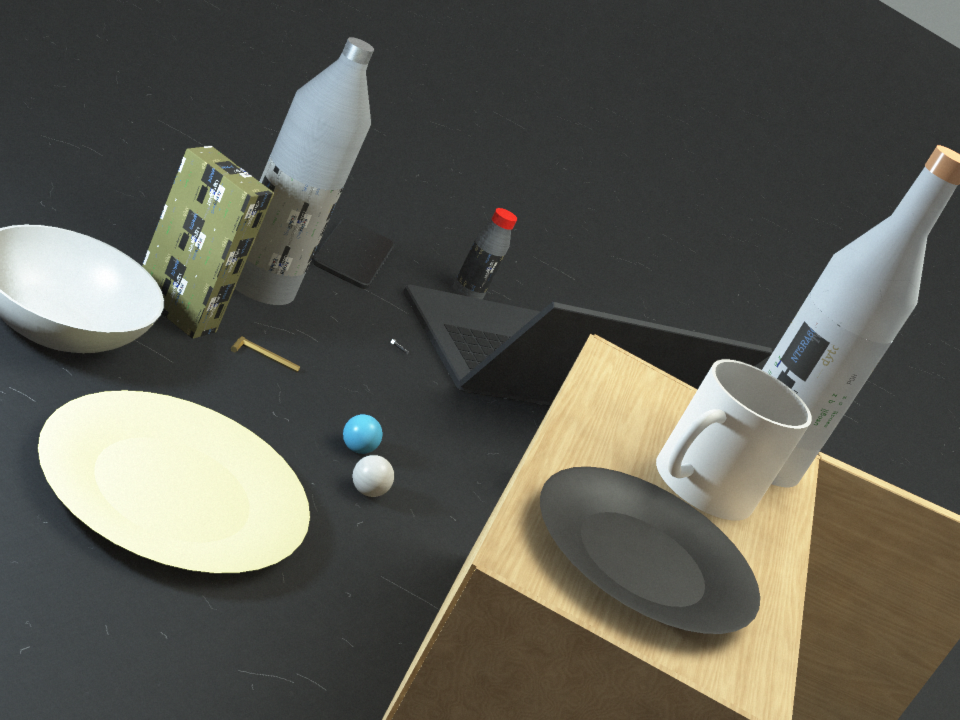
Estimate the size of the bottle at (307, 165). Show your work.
Physical size: about 31.6 cm
Edges: (250, 297), (362, 41)
Apparent size = sqrt((362 - 250)^2 + (297 - 41)^2) = 279 px
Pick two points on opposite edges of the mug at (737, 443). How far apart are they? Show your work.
Physical size: about 8.5 cm
Edges: (685, 410), (779, 470)
Apparent size = sqrt((779 - 685)^2 + (470 - 410)^2) = 112 px
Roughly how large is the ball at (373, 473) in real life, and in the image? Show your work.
Physical size: about 4.0 cm
Edges: (373, 455), (373, 496)
Apparent size = 496 - 455 = 41 px
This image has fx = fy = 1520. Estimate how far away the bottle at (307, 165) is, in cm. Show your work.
Distance = focal length * physical size / apparent size = 1520 * 31.6 / 279 = 172.2 cm
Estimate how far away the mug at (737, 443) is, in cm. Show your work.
Distance = focal length * physical size / apparent size = 1520 * 8.5 / 112 = 115.4 cm
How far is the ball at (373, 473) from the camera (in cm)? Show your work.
Distance = focal length * physical size / apparent size = 1520 * 4.0 / 41 = 148.3 cm
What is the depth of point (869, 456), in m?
2.10
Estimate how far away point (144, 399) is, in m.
1.43
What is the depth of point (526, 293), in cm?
206.3
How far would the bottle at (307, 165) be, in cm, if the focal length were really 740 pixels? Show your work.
Distance = focal length * physical size / apparent size = 740 * 31.6 / 279 = 83.8 cm
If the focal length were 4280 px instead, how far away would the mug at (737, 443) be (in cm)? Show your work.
Distance = focal length * physical size / apparent size = 4280 * 8.5 / 112 = 324.8 cm
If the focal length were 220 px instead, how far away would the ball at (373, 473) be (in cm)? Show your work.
Distance = focal length * physical size / apparent size = 220 * 4.0 / 41 = 21.5 cm
